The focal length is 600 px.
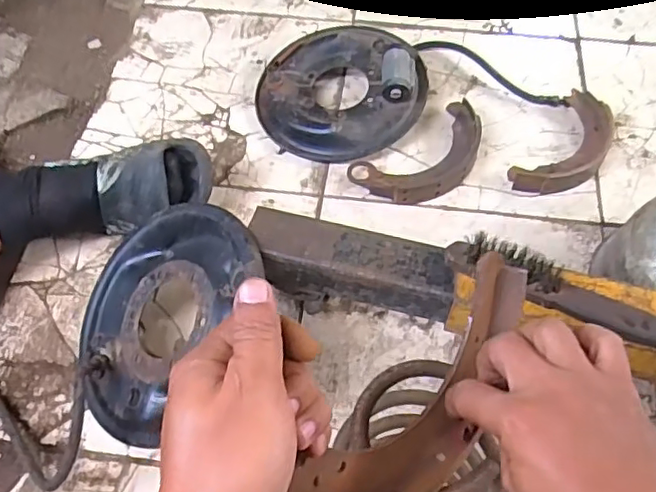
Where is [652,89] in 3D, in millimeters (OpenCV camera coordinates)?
(529, -255, 980)

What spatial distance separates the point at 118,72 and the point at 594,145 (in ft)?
2.554

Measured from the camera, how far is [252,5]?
1.108 metres

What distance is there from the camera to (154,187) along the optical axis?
0.780m

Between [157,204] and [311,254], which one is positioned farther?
[157,204]

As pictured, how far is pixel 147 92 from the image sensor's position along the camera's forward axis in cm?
100.1

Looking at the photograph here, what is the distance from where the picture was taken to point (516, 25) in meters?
1.060

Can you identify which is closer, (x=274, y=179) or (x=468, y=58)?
(x=274, y=179)

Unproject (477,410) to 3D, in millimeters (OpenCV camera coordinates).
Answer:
(82, 90, 328)

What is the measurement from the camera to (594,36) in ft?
3.434

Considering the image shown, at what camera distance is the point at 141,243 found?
746 mm

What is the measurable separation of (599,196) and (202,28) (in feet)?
2.381

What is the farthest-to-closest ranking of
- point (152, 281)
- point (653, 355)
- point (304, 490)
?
point (152, 281)
point (653, 355)
point (304, 490)

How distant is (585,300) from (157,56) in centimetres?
81.0

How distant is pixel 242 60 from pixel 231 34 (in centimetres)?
7.0

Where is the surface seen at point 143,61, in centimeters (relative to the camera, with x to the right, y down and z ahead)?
(-31.9, -31.9, 103.7)

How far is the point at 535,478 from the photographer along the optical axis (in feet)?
0.986

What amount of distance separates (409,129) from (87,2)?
2.151 ft

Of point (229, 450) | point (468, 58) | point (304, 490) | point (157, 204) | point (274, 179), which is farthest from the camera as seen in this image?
point (468, 58)

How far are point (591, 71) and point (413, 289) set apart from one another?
62.1 cm

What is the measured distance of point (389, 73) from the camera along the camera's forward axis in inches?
35.12

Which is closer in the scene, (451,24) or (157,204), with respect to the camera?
(157,204)

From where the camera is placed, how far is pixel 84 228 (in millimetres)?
843
